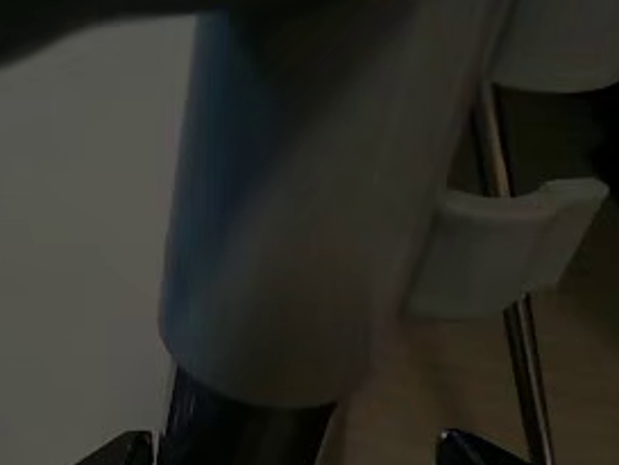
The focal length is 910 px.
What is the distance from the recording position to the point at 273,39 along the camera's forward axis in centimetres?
7.3

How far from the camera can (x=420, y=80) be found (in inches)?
2.89

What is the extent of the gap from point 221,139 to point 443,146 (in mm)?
18

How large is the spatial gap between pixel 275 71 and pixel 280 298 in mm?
19

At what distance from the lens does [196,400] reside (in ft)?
0.290

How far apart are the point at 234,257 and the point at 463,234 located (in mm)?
26

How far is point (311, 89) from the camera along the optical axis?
73mm

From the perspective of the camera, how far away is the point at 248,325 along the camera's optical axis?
3.16 inches

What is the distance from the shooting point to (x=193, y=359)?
8.6 cm

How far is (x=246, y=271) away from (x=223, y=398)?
0.015 metres

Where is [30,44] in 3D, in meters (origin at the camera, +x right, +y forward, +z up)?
(-0.020, 0.067, 0.013)

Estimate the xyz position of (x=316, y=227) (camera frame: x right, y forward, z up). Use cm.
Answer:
(0.0, 7.5, 0.0)

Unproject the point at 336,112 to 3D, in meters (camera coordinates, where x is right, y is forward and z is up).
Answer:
(0.002, 0.073, 0.009)

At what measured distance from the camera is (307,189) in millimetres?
73

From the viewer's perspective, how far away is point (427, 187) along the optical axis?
0.249 ft

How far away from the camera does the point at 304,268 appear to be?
77 millimetres
